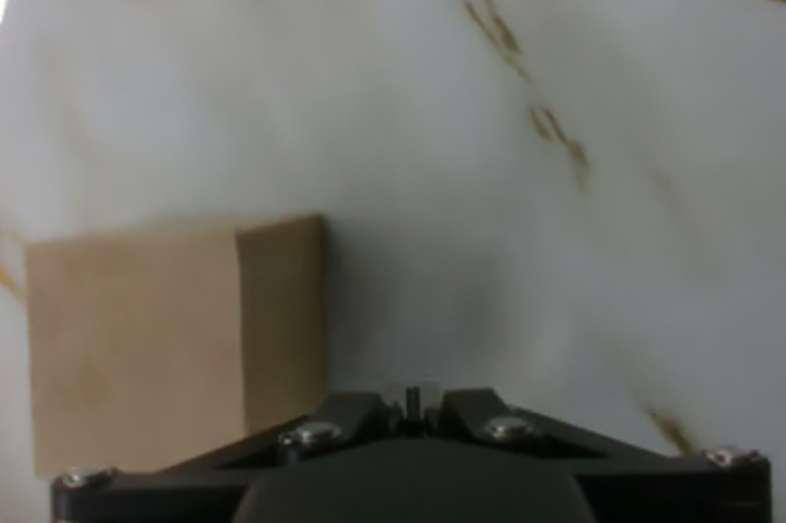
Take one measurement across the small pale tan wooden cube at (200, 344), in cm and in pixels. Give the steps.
True span ≈ 8.0 cm
Opposite edges: (31, 358), (326, 335)
Span in the image = sqrt((326 - 31)^2 + (358 - 335)^2) = 296 px
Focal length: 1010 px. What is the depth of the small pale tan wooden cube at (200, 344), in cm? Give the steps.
Depth = focal length * true span / span in the image = 1010 * 8.0 / 296 = 27.3 cm
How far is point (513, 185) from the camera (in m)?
0.291
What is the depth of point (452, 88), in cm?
29.5
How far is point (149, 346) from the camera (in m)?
0.257
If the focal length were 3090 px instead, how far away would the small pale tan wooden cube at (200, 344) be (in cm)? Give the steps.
Depth = focal length * true span / span in the image = 3090 * 8.0 / 296 = 83.5 cm
